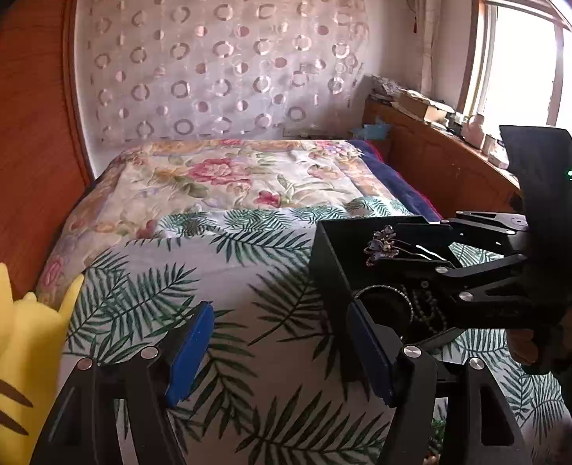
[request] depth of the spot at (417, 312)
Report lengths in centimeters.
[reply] I'd estimate 19.9 cm.
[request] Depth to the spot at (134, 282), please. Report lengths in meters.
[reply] That's 0.204 m.
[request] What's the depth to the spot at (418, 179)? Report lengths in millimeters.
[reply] 1513 mm or so.
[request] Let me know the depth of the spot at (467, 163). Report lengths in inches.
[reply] 43.0 in or so.
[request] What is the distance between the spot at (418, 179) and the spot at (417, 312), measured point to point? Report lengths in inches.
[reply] Somewhere around 63.8 in.
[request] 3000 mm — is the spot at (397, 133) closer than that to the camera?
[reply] Yes
